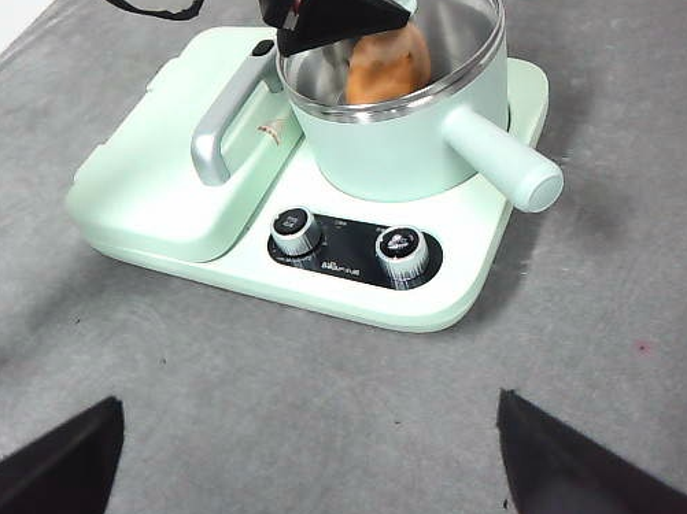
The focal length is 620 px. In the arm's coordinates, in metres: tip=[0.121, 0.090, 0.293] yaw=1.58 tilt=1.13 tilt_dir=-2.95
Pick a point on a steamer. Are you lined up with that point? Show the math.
Steamer: pixel (390, 139)
Where the gripper would land, going straight down: below the picture
Error right in the picture ≈ 0.000 m
Error up in the picture ≈ 0.271 m
Picture right, in the arm's axes = (cos(yaw), sin(yaw)) = (cos(1.58), sin(1.58)) = (-0.009, 1.000)
Picture up, in the arm's axes = (-sin(yaw), cos(yaw)) = (-1.000, -0.009)
Move = error right × picture right + error up × picture up = 0.000 × (-0.009, 1.000) + 0.271 × (-1.000, -0.009) = (-0.271, -0.002) m
Target = tip + move = (0.121, 0.090) + (-0.271, -0.002) = (-0.150, 0.088) m
Length of the move = √((-0.271)² + (-0.002)²) = 0.271 m
Lined up (within 0.02 m)? 0.271 ≥ 0.02, so no
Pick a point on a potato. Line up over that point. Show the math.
Potato: pixel (384, 66)
Where the gripper would land, going straight down: below the picture
Error right in the picture ≈ 0.006 m
Error up in the picture ≈ 0.324 m
Picture right, in the arm's axes = (cos(yaw), sin(yaw)) = (cos(1.58), sin(1.58)) = (-0.009, 1.000)
Picture up, in the arm's axes = (-sin(yaw), cos(yaw)) = (-1.000, -0.009)
Move = error right × picture right + error up × picture up = 0.006 × (-0.009, 1.000) + 0.324 × (-1.000, -0.009) = (-0.324, 0.003) m
Target = tip + move = (0.121, 0.090) + (-0.324, 0.003) = (-0.203, 0.093) m
Length of the move = √((-0.324)² + 0.003²) = 0.324 m
Lined up before the move (within 0.02 m)? 0.324 ≥ 0.02, so no
